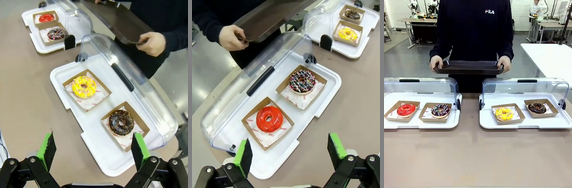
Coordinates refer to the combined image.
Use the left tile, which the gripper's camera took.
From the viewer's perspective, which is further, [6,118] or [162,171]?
[6,118]

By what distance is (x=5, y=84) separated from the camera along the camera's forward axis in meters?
0.510

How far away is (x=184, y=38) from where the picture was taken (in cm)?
42.8

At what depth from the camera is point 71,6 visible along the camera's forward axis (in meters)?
0.532

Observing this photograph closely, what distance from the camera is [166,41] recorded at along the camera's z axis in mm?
429

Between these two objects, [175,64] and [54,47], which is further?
[175,64]

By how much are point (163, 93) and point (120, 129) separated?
5.325 feet

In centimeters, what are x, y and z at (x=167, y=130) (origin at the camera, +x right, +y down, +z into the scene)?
(19.4, 9.4, 32.9)

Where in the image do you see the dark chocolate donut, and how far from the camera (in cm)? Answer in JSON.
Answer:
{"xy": [120, 122], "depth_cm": 48.3}

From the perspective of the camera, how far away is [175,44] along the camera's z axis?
0.436 meters

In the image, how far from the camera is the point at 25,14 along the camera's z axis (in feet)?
2.438

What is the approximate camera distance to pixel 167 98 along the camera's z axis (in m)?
1.789

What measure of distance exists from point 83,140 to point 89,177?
129 millimetres

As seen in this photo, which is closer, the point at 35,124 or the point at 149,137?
the point at 35,124

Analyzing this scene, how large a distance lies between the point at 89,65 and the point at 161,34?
324 mm

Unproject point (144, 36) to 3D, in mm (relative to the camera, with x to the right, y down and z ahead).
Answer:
(172, -194, 433)

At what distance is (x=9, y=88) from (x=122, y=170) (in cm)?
52.1

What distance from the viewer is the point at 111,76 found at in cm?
60.2
